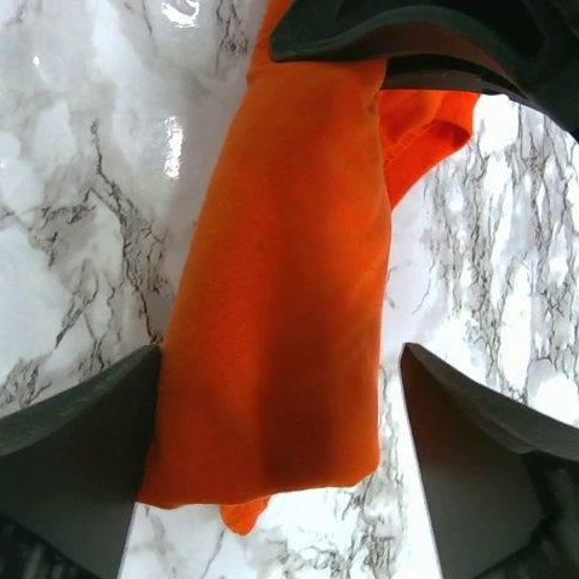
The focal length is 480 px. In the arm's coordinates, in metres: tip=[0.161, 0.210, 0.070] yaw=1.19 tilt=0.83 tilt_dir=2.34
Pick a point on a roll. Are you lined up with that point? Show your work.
Roll: at (282, 303)
Spot straight below the gripper: (279, 356)
Error right in the image ≈ -0.003 m
Error up in the image ≈ 0.018 m
Image right, in the arm's axes = (cos(yaw), sin(yaw)) = (cos(1.19), sin(1.19)) = (0.372, 0.928)
Image up, in the arm's axes = (-sin(yaw), cos(yaw)) = (-0.928, 0.372)
Move = error right × image right + error up × image up = -0.003 × (0.372, 0.928) + 0.018 × (-0.928, 0.372) = (-0.018, 0.004) m
Target = tip + move = (0.161, 0.210) + (-0.018, 0.004) = (0.143, 0.214) m
Distance to move = √((-0.018)² + 0.004²) = 0.018 m
Lined up (within 0.02 m)? 0.018 < 0.02, so yes
